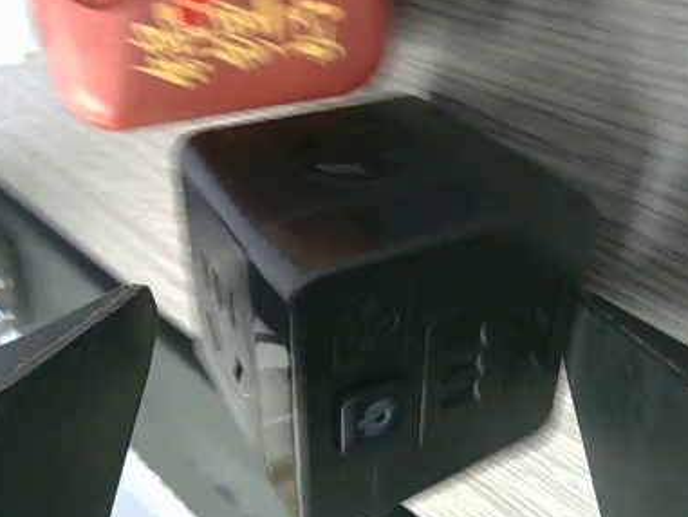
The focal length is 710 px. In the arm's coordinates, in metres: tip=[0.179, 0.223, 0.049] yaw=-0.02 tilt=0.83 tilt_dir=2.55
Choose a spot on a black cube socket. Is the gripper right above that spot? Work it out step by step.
Black cube socket: at (401, 311)
Going straight down, the gripper lands at: (354, 305)
Offset right in the image ≈ 0.031 m
Offset up in the image ≈ 0.023 m
Image right, in the arm's axes = (cos(yaw), sin(yaw)) = (cos(-0.02), sin(-0.02)) = (1.000, -0.020)
Image up, in the arm's axes = (-sin(yaw), cos(yaw)) = (0.020, 1.000)
Move = offset right · image right + offset up · image up = 0.031 · (1.000, -0.020) + 0.023 · (0.020, 1.000) = (0.031, 0.022) m
New position = tip + move = (0.179, 0.223) + (0.031, 0.022) = (0.210, 0.245) m
Distance to move = √(0.031² + 0.022²) = 0.038 m
Lined up (within 0.02 m)? 0.038 ≥ 0.02, so no
